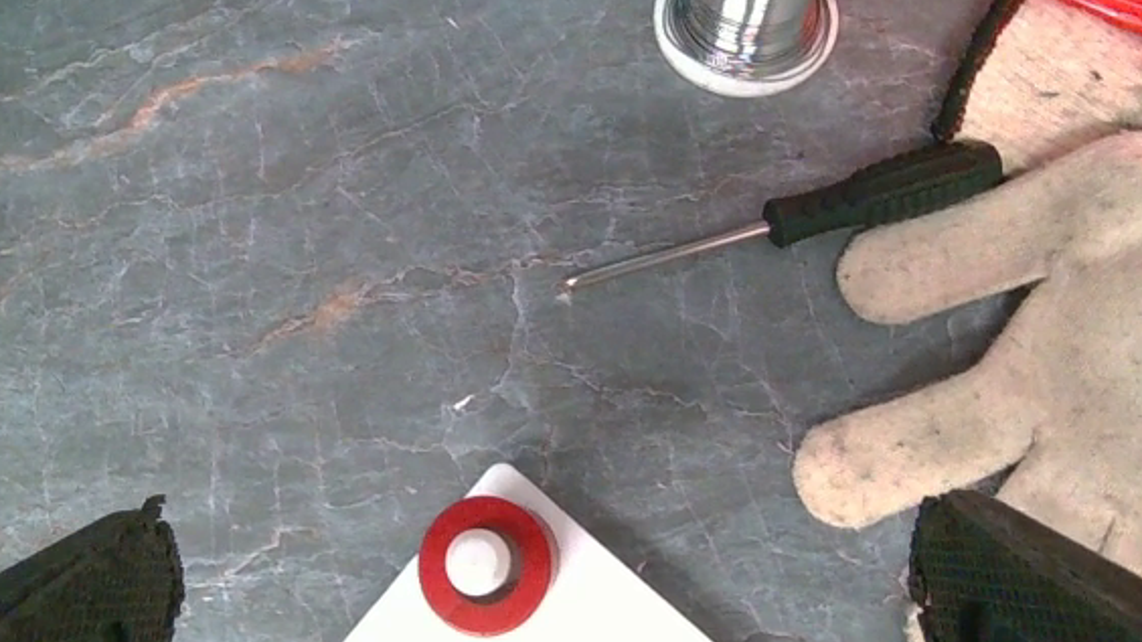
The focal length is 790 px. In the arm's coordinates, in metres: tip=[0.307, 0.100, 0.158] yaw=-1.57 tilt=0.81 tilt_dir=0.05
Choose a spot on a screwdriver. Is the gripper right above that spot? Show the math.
Screwdriver: pixel (918, 183)
Spot straight below the gripper: (549, 547)
Error right in the image ~ 0.114 m
Error up in the image ~ 0.106 m
Image right, in the arm's axes = (cos(yaw), sin(yaw)) = (cos(-1.57), sin(-1.57)) = (0.001, -1.000)
Image up, in the arm's axes = (-sin(yaw), cos(yaw)) = (1.000, 0.001)
Move = error right * image right + error up * image up = 0.114 * (0.001, -1.000) + 0.106 * (1.000, 0.001) = (0.106, -0.114) m
New position = tip + move = (0.307, 0.100) + (0.106, -0.114) = (0.413, -0.014) m
Length of the move = sqrt(0.106**2 + (-0.114)**2) = 0.156 m
Lined up (within 0.02 m)? 0.156 >= 0.02, so no
